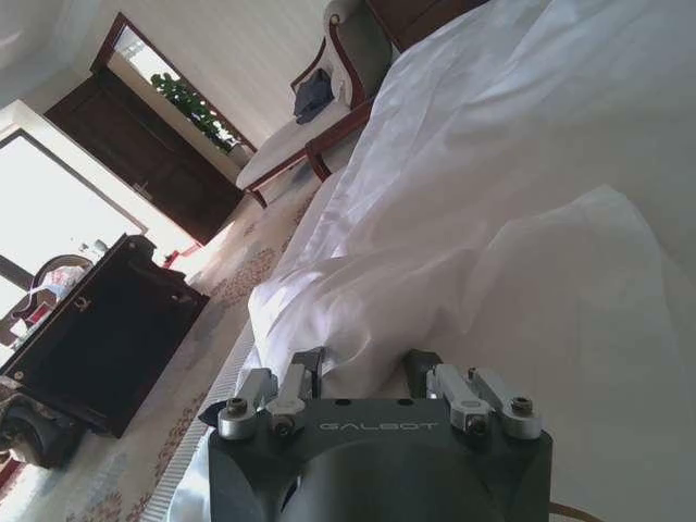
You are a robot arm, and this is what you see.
the depth at point <109, 29>? Round it. 4.0m
Not the pixel distance, the real one: how far is point <249, 64> from point <94, 393>? Round it. 3.0m
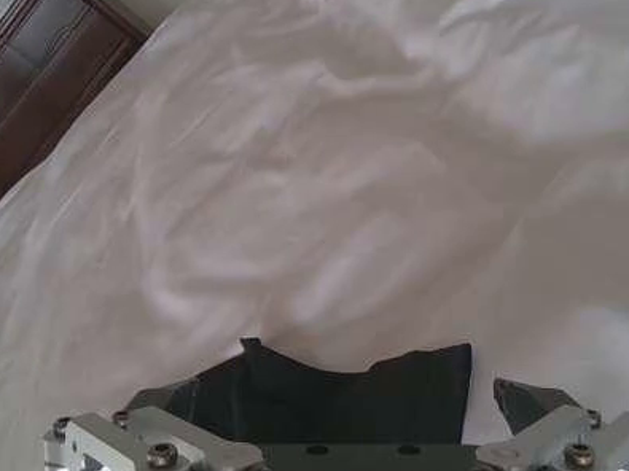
the depth at point <574, 26>? Round it. 0.3m
Not the pixel distance, the real one: how far is point <177, 136> from point <26, 395>? Round it. 0.3m
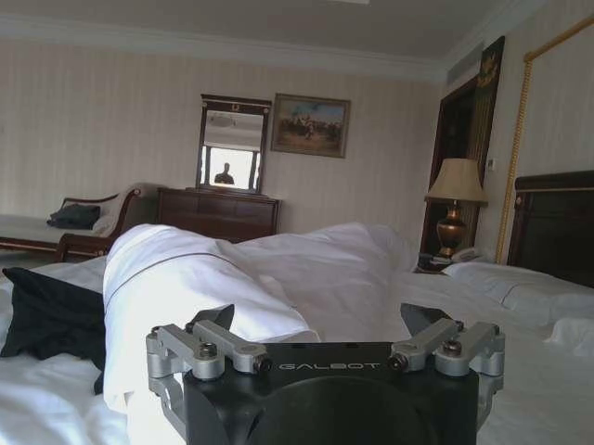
the depth at point <6, 333>? Round it. 0.7m
Not the pixel distance, the real one: how far is point <480, 145> from point <6, 333>? Round it. 3.0m
